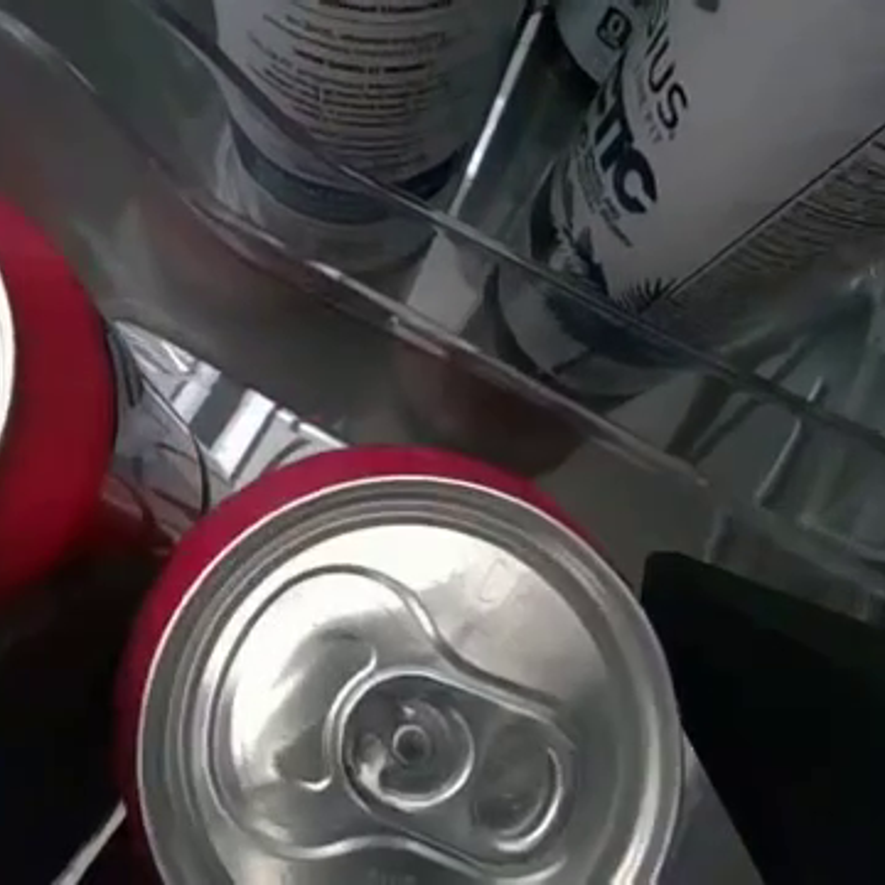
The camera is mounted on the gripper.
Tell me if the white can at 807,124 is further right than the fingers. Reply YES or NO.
YES.

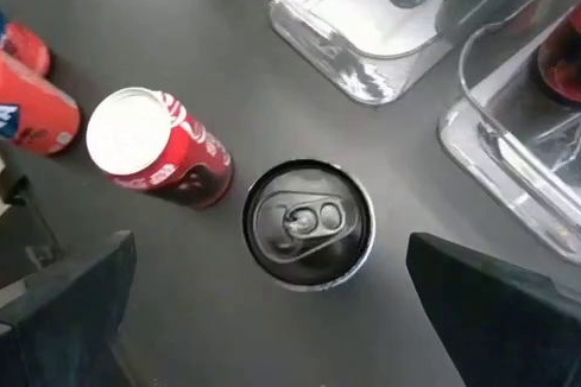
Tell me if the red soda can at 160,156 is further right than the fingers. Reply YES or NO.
NO.

